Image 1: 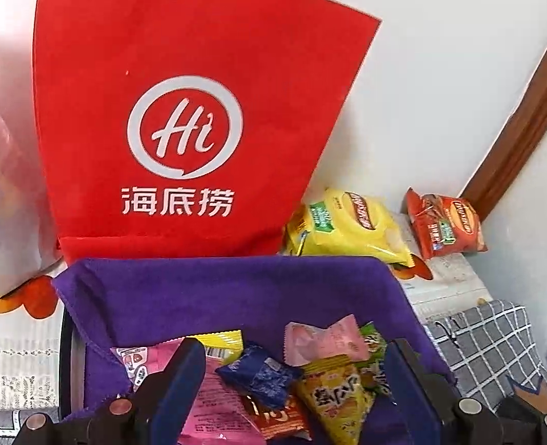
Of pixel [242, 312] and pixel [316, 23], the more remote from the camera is pixel [242, 312].
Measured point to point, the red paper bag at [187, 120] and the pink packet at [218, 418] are 197 millimetres apart.
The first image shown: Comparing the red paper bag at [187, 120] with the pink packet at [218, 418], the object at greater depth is the red paper bag.
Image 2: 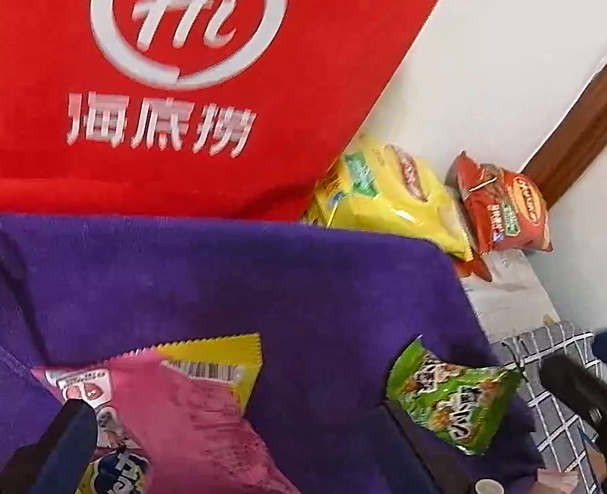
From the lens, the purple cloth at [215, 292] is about 239 millimetres away.
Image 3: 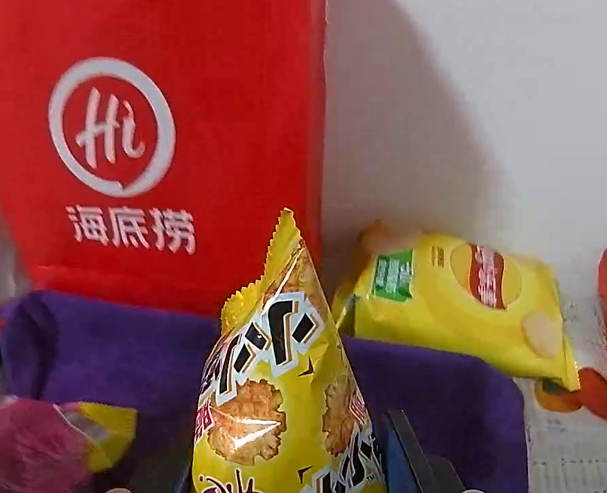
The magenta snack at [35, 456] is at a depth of 143 millimetres.
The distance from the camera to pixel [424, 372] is 232 millimetres.
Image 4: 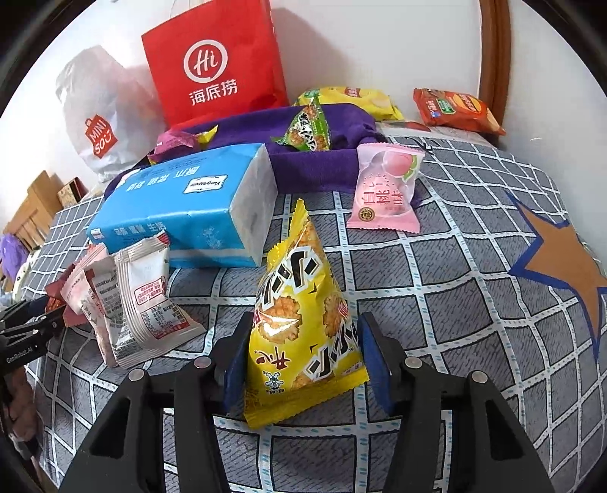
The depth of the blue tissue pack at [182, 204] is 119 millimetres.
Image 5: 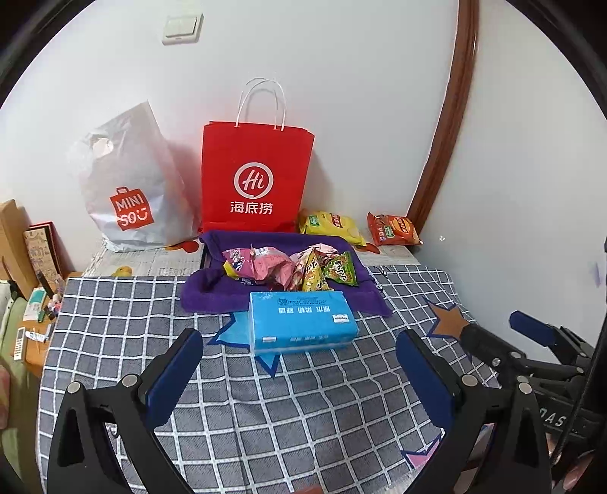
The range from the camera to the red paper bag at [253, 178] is 468 millimetres.
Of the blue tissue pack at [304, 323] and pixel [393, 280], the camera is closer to the blue tissue pack at [304, 323].
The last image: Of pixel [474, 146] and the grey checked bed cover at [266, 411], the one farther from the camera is pixel [474, 146].
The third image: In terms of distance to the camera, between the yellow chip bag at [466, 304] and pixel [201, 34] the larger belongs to the yellow chip bag at [466, 304].
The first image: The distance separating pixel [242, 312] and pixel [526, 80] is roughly 623 millimetres.
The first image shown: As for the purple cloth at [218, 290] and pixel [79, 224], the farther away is the purple cloth at [218, 290].
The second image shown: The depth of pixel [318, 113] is 219 millimetres.
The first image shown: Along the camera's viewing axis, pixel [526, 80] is 402 millimetres out.
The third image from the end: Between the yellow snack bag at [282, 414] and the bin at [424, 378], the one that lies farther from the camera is the bin.
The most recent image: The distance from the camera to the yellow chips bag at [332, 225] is 615 millimetres.
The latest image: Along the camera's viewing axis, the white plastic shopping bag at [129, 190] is 354 millimetres out.
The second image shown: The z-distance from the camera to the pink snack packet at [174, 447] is 122 millimetres.
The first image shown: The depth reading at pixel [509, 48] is 347 millimetres.
